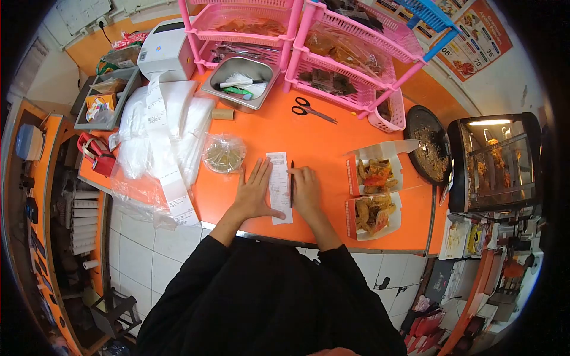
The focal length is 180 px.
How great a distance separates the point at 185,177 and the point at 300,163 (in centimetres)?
31.3

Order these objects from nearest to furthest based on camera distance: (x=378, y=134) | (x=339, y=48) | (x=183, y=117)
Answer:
(x=339, y=48) < (x=183, y=117) < (x=378, y=134)

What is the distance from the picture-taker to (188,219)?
42.1cm

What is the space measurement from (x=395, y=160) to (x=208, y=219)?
1.963 ft

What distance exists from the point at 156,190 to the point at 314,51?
566 millimetres

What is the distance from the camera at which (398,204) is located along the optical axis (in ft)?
1.573

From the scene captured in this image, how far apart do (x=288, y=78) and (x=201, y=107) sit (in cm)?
26.6

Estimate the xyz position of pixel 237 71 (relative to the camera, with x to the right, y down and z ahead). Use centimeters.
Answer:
(-11.5, -32.9, 49.2)

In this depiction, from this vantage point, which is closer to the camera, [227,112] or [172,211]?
[172,211]

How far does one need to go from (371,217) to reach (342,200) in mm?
99

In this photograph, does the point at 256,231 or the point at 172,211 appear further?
the point at 256,231

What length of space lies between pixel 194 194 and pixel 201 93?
30.5cm

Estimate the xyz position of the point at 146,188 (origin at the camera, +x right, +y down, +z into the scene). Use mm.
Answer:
(-365, 32, 426)

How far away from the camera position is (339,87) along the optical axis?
0.544m

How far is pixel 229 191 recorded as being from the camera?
1.547 ft

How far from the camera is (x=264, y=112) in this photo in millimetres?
520

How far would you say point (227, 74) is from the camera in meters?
0.486

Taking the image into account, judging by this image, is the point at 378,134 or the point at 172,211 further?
the point at 378,134

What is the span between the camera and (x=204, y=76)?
512 mm

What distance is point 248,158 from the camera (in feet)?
1.623

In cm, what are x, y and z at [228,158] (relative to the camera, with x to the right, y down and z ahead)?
(-9.6, -3.9, 36.6)

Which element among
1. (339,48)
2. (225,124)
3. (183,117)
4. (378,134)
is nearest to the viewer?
(339,48)

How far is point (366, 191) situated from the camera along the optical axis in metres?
0.513
